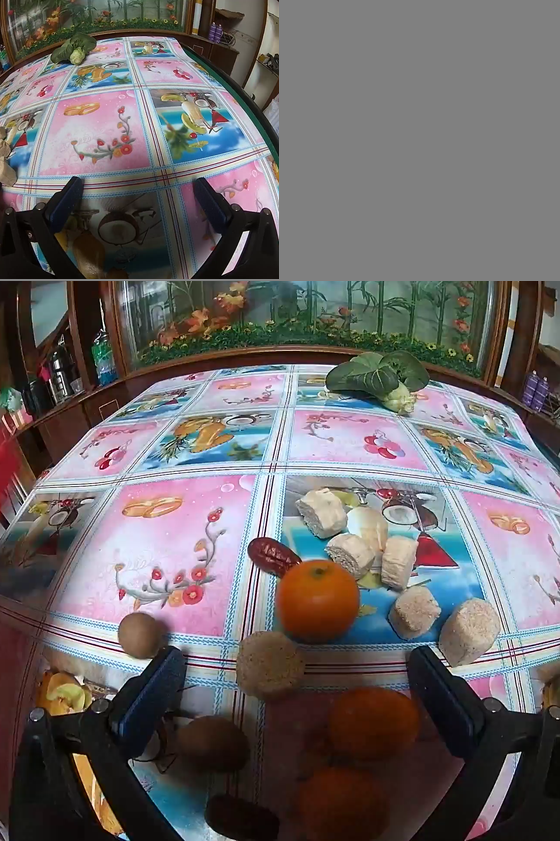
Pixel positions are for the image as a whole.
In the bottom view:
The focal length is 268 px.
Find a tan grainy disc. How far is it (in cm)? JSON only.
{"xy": [270, 669], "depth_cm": 9.6}
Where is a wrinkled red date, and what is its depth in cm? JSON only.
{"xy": [273, 556], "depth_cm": 13.6}
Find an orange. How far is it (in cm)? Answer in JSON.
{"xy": [317, 599], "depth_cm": 10.0}
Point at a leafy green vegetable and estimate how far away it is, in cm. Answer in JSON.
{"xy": [380, 379], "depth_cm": 27.1}
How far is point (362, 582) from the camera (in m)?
0.139
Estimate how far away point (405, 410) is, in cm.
28.0
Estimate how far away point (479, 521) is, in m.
0.172
